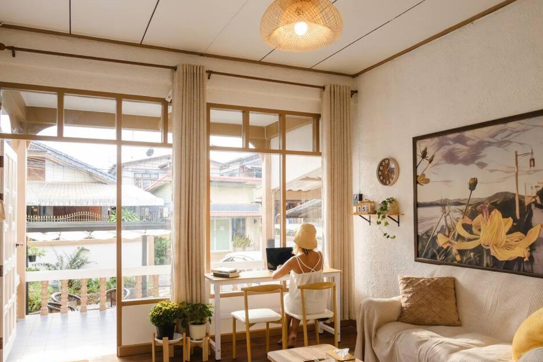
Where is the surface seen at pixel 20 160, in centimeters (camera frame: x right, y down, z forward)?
(-320, -26, 566)

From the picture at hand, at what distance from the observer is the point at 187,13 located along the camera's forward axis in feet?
12.3

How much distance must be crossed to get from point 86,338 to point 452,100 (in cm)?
450

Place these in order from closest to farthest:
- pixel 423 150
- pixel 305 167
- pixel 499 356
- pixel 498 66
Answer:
pixel 499 356
pixel 498 66
pixel 423 150
pixel 305 167

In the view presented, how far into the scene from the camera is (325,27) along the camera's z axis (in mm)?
2653

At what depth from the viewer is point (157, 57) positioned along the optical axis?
178 inches

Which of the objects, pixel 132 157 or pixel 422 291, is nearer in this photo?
pixel 422 291

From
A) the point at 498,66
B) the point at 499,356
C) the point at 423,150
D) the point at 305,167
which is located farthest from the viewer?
the point at 305,167

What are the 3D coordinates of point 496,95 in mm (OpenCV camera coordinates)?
(1839, -698, 3686)

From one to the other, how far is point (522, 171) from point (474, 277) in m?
0.94

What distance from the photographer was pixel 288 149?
209 inches

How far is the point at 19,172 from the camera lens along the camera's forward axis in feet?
18.3

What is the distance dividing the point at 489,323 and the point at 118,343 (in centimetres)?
328

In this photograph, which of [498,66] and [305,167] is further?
[305,167]

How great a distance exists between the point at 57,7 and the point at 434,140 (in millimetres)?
3494

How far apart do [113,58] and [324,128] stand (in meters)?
2.43

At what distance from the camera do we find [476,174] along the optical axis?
3.82 metres

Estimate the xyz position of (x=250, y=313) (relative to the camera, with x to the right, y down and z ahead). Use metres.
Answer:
(-0.19, 1.22, 4.11)

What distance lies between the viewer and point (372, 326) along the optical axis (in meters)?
3.74

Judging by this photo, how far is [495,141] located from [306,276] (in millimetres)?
2023

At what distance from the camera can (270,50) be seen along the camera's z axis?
15.1 feet

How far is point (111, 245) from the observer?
6.66 m

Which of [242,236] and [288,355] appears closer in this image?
[288,355]
